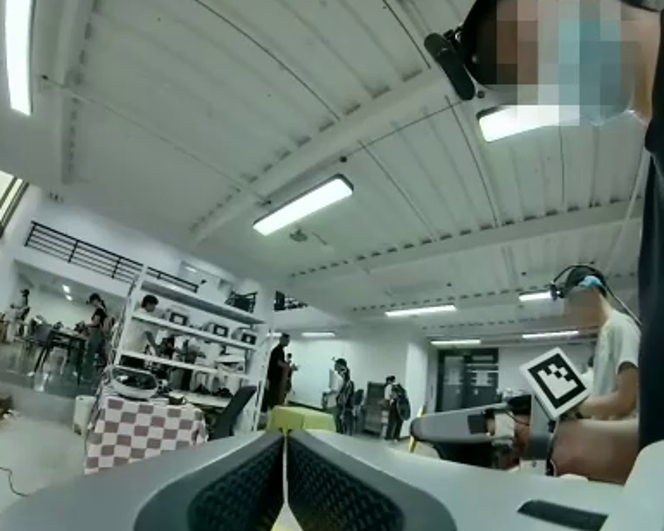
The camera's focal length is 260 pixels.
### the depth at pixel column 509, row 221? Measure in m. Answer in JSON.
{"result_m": 2.802}

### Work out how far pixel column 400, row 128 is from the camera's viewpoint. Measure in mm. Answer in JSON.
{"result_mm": 2015}

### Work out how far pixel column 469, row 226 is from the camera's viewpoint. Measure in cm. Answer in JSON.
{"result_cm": 302.6}

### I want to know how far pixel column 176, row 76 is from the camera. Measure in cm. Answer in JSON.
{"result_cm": 157.0}

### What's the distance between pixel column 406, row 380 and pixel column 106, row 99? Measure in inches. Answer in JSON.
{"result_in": 227.5}

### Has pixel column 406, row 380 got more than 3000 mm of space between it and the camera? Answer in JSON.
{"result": true}

